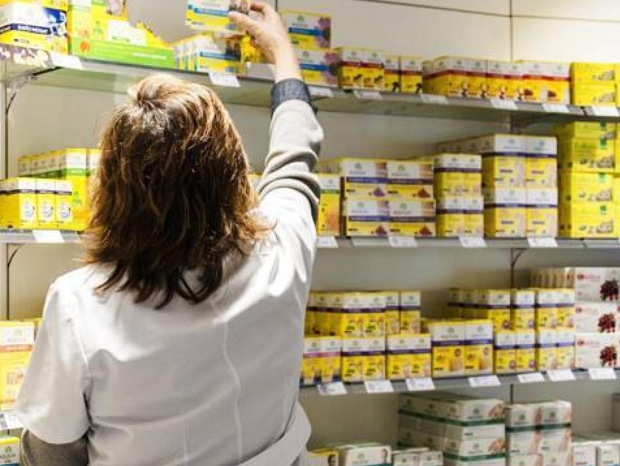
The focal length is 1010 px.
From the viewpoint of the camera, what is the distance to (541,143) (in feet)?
15.0

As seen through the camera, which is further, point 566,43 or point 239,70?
point 566,43

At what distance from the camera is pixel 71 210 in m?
3.47

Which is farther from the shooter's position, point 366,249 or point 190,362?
point 366,249

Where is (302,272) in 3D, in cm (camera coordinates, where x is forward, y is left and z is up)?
(206, 2, -8)

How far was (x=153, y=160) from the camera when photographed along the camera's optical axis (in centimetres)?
187

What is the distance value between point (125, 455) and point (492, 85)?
3.02m

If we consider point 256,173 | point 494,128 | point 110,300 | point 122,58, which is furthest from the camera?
point 494,128

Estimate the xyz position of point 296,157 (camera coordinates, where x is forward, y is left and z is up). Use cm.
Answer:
(224, 3, 17)

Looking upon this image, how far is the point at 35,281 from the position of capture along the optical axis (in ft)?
12.9

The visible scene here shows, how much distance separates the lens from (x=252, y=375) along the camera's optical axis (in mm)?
1932

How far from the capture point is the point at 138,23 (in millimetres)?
3873

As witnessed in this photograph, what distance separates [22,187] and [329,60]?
138cm

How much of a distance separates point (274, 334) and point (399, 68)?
2.48 m

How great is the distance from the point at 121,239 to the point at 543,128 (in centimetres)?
363

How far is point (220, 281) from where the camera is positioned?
1.89 meters

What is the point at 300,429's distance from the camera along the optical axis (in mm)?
2149

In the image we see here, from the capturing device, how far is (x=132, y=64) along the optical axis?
3.58 m

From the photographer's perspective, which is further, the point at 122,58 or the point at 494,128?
the point at 494,128

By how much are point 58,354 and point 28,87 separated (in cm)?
232

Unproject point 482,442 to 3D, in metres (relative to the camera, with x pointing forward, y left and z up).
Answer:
(4.37, -0.74, -0.90)

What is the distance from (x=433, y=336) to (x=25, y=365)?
1.73 meters

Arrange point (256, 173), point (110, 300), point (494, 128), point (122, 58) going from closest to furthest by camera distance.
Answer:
point (110, 300)
point (122, 58)
point (256, 173)
point (494, 128)
